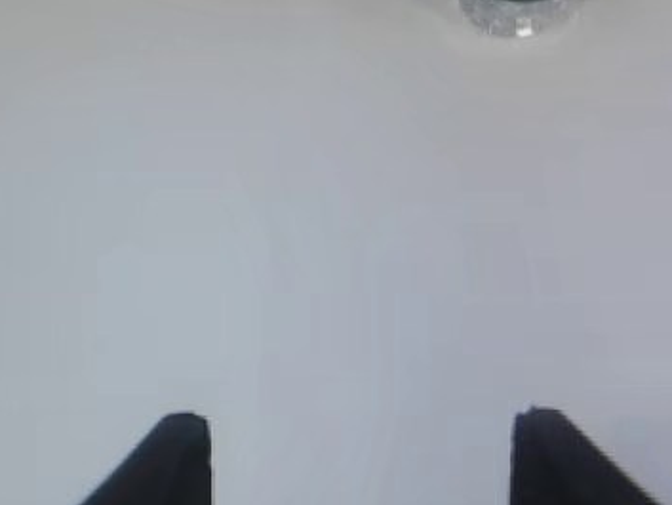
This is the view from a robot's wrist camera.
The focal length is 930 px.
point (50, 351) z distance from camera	15 inches
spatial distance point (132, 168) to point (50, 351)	4 inches
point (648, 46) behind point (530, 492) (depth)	14 inches
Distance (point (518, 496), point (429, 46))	15 inches
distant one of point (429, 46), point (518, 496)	point (429, 46)
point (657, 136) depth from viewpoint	17 inches
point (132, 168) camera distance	17 inches
